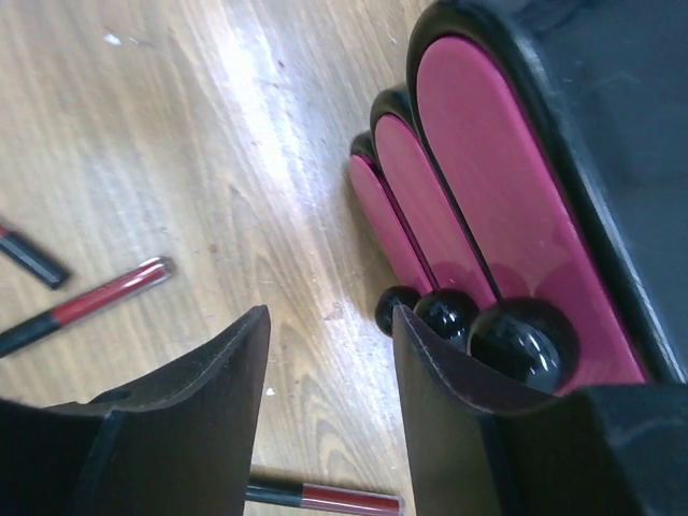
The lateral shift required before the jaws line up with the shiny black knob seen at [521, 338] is 53 mm right.
